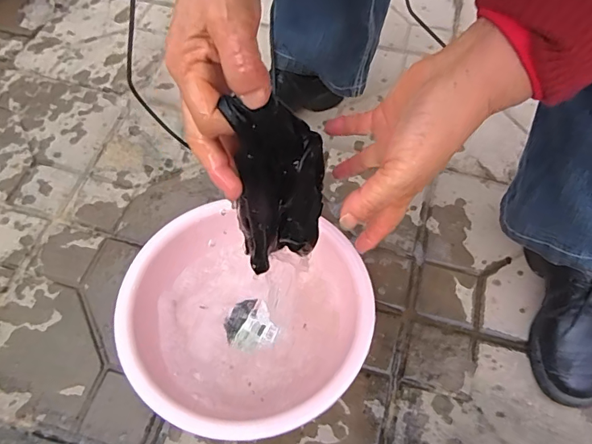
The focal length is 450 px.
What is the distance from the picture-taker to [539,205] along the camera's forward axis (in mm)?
478

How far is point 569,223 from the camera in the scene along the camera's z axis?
0.466m

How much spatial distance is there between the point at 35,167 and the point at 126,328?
0.372 metres

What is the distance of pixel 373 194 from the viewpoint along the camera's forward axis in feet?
0.876

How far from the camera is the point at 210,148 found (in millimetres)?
289

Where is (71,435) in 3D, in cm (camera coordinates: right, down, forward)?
(-25.2, 24.1, 49.9)

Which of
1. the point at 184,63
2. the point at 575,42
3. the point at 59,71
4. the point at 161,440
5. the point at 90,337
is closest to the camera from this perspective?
the point at 575,42

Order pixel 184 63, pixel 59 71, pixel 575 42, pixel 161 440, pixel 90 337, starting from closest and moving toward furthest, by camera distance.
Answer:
pixel 575 42, pixel 184 63, pixel 161 440, pixel 90 337, pixel 59 71

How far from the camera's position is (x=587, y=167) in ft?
1.353

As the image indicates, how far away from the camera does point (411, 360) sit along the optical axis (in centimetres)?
55.2

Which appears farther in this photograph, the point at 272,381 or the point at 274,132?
the point at 272,381

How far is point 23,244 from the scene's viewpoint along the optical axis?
2.073 feet

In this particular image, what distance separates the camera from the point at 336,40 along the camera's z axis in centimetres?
59.5

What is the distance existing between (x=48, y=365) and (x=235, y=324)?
230 mm

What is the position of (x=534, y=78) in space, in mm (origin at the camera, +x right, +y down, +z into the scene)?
(123, -74, 235)

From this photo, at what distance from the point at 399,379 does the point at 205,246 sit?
0.296 m

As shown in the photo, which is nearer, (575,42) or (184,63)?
(575,42)

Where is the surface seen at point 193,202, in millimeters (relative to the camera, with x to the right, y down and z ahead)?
(-154, -28, 678)

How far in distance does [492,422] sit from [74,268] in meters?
0.568

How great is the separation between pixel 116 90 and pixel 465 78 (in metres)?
0.697

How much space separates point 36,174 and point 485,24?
0.670 m

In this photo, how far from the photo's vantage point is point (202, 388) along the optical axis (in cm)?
50.4

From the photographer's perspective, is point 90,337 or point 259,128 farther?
point 90,337
